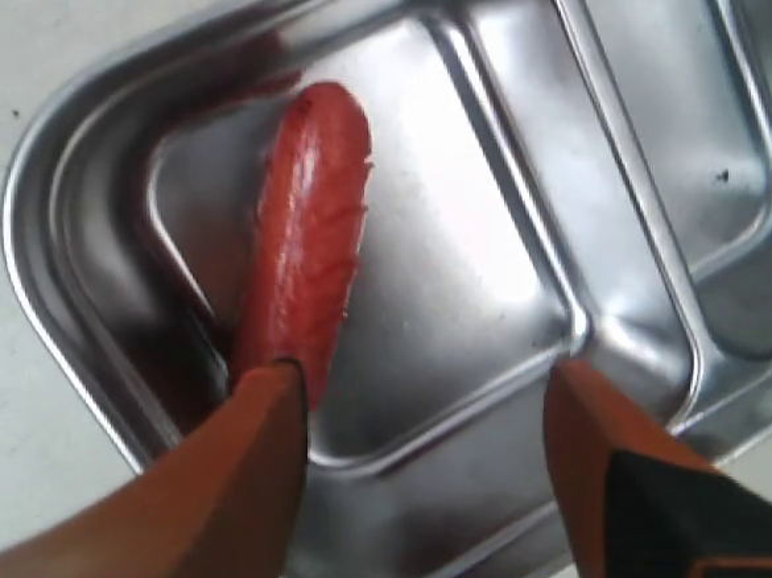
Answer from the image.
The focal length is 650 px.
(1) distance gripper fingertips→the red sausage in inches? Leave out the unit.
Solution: 2.6
